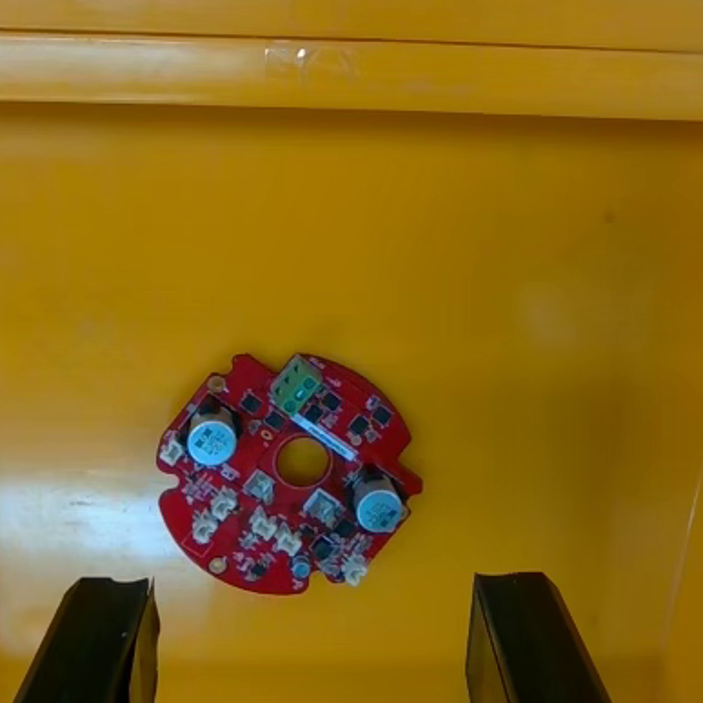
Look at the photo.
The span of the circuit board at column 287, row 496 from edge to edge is 9.0 centimetres.
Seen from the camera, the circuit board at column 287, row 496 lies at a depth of 25.5 centimetres.
